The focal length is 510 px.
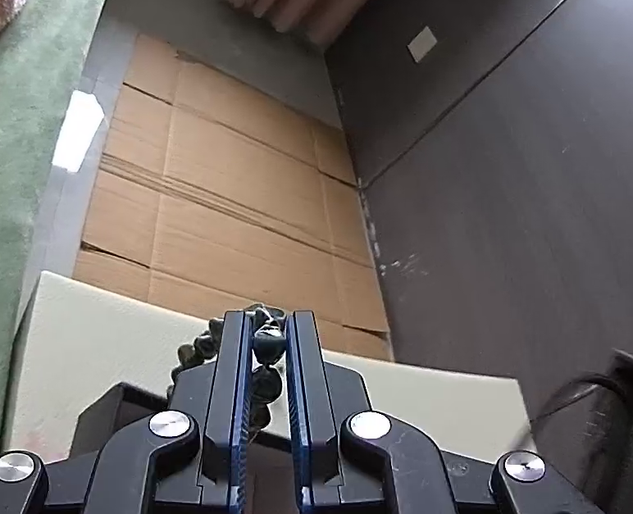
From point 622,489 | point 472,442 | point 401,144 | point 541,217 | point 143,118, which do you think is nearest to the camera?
point 622,489

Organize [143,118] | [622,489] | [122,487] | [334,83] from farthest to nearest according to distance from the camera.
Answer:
1. [334,83]
2. [143,118]
3. [622,489]
4. [122,487]

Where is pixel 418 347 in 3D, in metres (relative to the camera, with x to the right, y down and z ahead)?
(0.216, 0.194, 1.043)

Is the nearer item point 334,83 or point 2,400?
point 2,400

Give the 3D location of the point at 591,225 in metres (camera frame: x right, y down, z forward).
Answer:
(0.484, -0.041, 0.793)

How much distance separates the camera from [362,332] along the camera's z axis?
41.95 inches

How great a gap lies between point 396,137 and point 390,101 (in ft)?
0.431

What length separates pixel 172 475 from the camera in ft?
0.238

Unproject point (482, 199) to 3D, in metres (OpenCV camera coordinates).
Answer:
(0.349, -0.113, 1.013)

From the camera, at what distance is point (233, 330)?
11.0 cm

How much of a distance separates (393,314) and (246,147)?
1.693 feet

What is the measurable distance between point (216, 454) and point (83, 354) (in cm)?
17.9

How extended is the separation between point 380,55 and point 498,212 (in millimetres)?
729

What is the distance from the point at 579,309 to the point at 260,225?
25.46 inches

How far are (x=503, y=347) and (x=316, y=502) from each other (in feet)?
2.910

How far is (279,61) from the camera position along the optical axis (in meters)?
1.493

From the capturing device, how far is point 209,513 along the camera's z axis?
0.225 ft

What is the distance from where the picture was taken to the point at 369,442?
7.8cm

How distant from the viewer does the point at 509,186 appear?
37.85 inches

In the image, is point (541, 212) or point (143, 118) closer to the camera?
point (541, 212)

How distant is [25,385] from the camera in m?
0.197

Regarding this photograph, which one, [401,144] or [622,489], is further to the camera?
[401,144]

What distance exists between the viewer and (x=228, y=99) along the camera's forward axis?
1.215m
